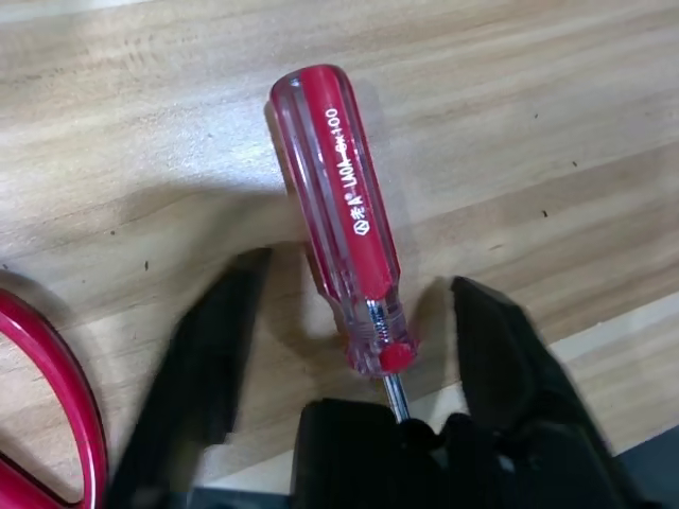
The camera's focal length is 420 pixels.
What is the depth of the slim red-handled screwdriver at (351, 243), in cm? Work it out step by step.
Physical size ≈ 2.2 cm
Edge pixels: (313, 254), (391, 233)
Size in the image = √((391 − 313)² + (254 − 233)²) = 81 px
Depth = focal length × physical size / size in the image = 420 × 2.2 / 81 = 11.4 cm
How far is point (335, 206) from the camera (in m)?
0.107
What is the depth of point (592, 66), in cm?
14.3
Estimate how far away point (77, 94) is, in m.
0.111
